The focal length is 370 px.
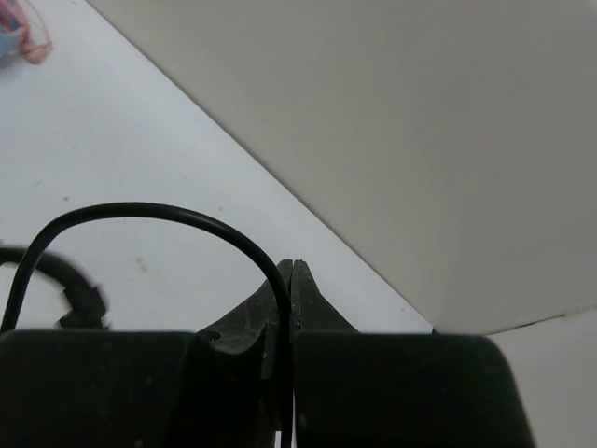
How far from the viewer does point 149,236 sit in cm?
55.3

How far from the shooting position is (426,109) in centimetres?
52.0

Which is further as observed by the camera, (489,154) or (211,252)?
(211,252)

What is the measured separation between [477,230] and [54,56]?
0.75m

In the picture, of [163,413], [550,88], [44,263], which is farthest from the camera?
[550,88]

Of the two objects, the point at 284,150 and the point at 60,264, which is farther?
the point at 284,150

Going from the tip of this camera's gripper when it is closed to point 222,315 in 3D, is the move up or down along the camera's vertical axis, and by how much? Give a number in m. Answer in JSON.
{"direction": "down", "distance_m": 0.126}

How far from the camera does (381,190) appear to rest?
0.65 metres

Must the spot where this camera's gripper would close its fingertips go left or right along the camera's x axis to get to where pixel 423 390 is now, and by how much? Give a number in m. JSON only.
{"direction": "right", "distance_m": 0.016}

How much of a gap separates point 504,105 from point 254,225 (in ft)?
1.42

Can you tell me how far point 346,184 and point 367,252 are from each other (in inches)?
6.73

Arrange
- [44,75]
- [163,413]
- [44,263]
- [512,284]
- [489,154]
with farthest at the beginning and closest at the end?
[512,284]
[44,75]
[489,154]
[44,263]
[163,413]

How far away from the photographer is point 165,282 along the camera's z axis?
0.54 metres

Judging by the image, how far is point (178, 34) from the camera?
626 mm

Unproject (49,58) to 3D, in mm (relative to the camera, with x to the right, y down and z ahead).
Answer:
(-411, -260, 578)

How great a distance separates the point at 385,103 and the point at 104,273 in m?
0.47

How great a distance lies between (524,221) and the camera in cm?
56.2

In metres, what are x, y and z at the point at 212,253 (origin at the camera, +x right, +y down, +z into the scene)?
(-0.155, 0.052, 0.599)

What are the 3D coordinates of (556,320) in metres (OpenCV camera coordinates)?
(0.444, 0.177, 0.644)

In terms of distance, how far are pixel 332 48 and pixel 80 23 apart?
0.46m

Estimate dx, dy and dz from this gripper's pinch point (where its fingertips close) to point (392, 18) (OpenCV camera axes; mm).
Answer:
(115, -279, 316)

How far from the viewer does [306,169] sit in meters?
0.70

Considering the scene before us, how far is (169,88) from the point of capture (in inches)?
27.08

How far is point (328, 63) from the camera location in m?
0.54

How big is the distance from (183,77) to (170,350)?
74.3cm

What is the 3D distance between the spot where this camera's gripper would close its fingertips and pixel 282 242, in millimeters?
540
